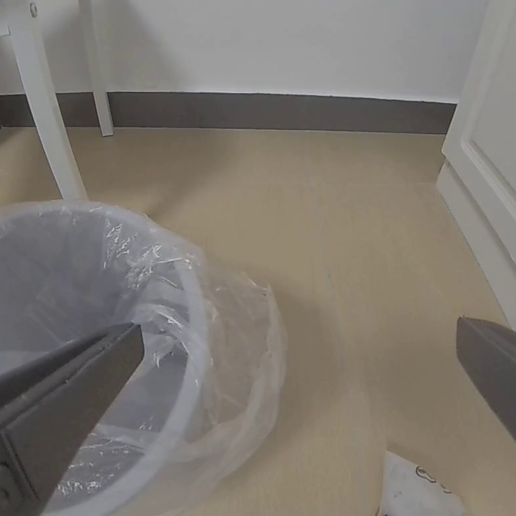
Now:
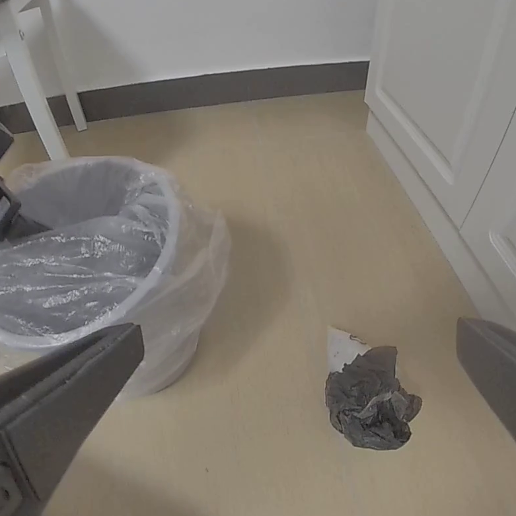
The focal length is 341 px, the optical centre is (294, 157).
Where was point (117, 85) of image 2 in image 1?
[154, 90]
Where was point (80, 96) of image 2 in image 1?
[110, 97]
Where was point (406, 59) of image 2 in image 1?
[515, 112]
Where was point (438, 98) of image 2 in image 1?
out of view
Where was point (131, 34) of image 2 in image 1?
[179, 34]
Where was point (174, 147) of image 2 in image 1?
[211, 174]
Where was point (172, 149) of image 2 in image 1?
[208, 174]
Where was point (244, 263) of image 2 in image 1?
[283, 344]
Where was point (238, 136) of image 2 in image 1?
[287, 171]
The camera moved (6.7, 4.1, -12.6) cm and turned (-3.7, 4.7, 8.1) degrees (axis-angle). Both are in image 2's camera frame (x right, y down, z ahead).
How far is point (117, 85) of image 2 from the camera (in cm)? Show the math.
Match in image 1: (154, 90)
Lens distortion: too large to triangulate
Depth by eye ~ 82.7 cm
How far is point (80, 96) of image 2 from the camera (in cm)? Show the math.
Match in image 1: (110, 97)
Lens distortion: too large to triangulate
Depth by eye ~ 80.9 cm
